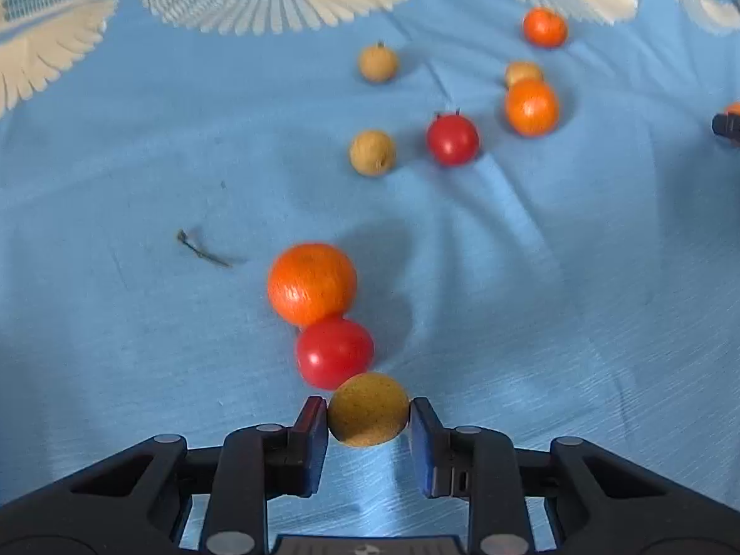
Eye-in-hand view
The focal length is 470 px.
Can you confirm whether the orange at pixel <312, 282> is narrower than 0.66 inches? no
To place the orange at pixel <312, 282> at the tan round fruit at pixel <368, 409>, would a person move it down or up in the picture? down
